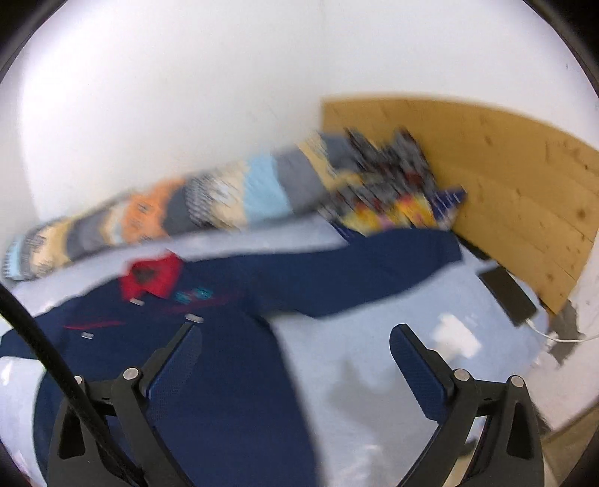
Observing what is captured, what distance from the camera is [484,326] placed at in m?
0.279

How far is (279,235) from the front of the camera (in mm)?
634

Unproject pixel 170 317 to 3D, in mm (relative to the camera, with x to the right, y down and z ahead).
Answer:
(-240, 110, 381)

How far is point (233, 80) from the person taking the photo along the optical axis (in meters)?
0.872

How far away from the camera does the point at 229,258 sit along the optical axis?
524mm

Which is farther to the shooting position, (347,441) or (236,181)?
(236,181)

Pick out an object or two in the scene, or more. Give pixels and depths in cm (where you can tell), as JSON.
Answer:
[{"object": "dark phone", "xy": [509, 296]}, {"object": "jacket", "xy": [225, 356], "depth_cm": 30.9}, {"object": "sheet", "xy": [374, 356], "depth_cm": 31.0}, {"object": "wooden headboard", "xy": [505, 180]}]

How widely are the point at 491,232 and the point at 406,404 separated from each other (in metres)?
0.438

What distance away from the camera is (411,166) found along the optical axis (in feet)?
1.756

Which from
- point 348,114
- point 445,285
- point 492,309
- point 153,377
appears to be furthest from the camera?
point 348,114

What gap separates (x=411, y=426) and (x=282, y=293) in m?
0.291

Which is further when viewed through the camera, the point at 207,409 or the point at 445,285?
the point at 445,285

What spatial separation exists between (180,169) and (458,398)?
4.282 feet

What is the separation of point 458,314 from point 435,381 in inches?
13.51

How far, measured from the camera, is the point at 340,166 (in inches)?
23.92

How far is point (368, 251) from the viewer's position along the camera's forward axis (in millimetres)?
470

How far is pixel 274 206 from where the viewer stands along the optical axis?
661 millimetres

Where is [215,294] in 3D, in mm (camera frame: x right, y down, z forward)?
(-156, 69, 422)
